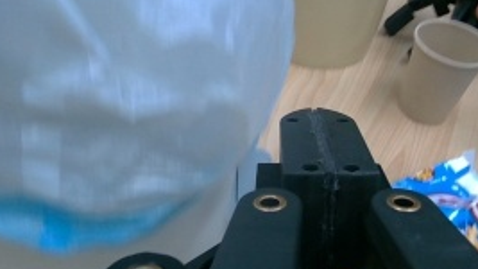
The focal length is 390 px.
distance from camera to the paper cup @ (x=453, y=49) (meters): 0.391
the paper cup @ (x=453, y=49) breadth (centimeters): 5.9
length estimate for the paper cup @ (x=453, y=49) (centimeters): 10.0
